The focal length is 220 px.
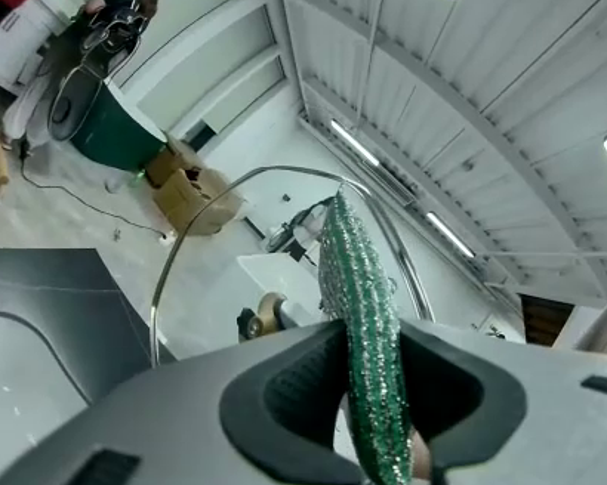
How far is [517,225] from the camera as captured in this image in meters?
2.130

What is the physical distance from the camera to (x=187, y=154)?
2866 mm

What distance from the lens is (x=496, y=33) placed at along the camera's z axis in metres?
0.748

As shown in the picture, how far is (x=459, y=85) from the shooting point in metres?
1.388

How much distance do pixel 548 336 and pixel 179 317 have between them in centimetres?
540.3

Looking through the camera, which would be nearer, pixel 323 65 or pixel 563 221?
pixel 563 221

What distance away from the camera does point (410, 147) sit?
9.529 feet

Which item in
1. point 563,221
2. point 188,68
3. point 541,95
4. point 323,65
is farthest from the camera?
point 323,65

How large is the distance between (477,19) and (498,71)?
450 millimetres

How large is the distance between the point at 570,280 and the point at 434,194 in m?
2.520

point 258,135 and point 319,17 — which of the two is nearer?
point 319,17

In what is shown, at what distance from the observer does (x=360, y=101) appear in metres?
2.721

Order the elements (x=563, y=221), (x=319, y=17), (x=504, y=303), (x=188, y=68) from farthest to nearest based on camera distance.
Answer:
(x=504, y=303)
(x=188, y=68)
(x=319, y=17)
(x=563, y=221)

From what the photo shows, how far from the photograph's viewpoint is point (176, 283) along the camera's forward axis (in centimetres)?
179.7

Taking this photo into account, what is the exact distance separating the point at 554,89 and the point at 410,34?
4.471 ft

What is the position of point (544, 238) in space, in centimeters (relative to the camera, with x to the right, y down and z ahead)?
(301.2, 6.1, 180.9)

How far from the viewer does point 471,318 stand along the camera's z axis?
4135 millimetres

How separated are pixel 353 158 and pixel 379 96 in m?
1.804

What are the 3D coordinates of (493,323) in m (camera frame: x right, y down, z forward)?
(4.200, 2.064, 3.857)

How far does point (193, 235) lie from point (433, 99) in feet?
10.251

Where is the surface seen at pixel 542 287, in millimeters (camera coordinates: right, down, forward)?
(3633, 884, 2234)

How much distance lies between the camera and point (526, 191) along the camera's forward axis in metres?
1.611
